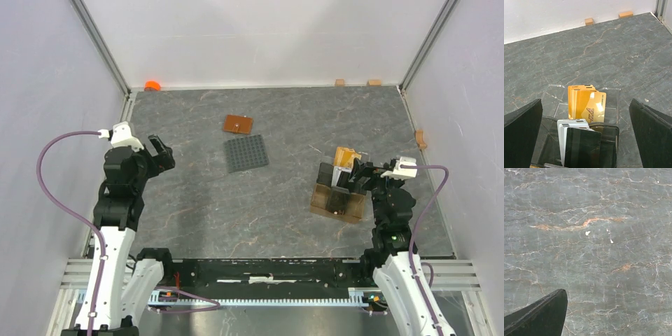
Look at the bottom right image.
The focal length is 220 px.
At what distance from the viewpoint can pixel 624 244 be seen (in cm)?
41.9

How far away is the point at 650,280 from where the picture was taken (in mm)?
397

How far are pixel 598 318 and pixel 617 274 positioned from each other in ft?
0.28

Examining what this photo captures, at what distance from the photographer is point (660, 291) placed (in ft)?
1.28

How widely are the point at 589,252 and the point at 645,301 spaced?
135 mm

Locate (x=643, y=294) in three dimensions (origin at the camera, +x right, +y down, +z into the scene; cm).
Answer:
(10.1, 7.8, 38.7)

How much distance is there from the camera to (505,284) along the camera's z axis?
0.38m

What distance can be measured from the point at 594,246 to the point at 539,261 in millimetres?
99

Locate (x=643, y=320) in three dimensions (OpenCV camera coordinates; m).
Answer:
(0.098, 0.121, 0.370)

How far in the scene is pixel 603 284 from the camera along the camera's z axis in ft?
1.28

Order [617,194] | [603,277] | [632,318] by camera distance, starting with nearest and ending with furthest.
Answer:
1. [632,318]
2. [603,277]
3. [617,194]

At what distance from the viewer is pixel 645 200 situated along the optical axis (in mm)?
460

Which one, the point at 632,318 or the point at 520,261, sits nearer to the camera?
the point at 632,318

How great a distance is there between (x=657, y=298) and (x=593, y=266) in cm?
13.2

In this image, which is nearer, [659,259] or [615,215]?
[659,259]

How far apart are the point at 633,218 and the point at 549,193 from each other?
168 millimetres

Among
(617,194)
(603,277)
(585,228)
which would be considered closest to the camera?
(603,277)

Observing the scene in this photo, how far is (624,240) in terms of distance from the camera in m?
0.42

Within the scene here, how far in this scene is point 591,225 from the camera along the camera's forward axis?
0.43 metres

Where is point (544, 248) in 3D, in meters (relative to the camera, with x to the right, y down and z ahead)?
(-0.072, -0.005, 0.407)

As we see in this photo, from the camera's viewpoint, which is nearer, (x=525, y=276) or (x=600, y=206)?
(x=525, y=276)

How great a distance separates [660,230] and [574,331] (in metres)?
0.26

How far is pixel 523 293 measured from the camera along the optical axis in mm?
377
